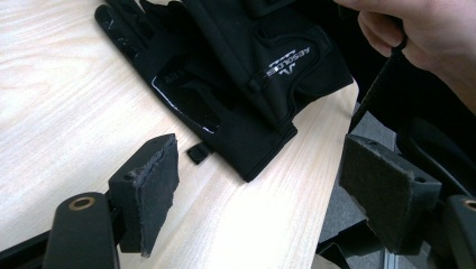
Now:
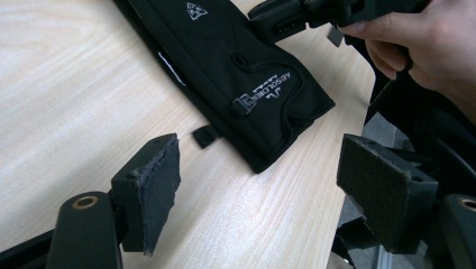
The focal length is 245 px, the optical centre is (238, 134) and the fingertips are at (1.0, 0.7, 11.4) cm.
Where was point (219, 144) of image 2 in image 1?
[210, 159]
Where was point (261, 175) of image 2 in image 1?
[250, 183]
